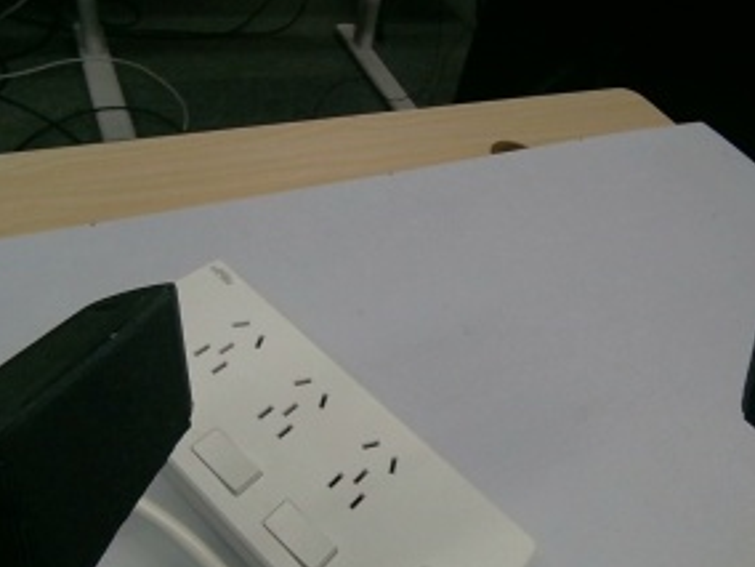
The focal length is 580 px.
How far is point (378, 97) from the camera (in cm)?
179.2
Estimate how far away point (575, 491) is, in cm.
29.6
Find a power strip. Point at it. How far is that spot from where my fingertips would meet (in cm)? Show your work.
Where the fingertips would meet: pixel (479, 308), depth ≈ 11.2 cm
Power strip: pixel (370, 536), depth ≈ 23.4 cm
Forward = object depth − fingertip depth = 23.4 − 11.2 = 12.2 cm
Right of the fingertips ≈ -3.3 cm
Down from the fingertips ≈ 9.5 cm
Straight-line distance = √(forward² + right² + down²) = √(12.2² + (-3.3)² + 9.5²) = 15.8 cm
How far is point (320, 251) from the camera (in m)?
0.360
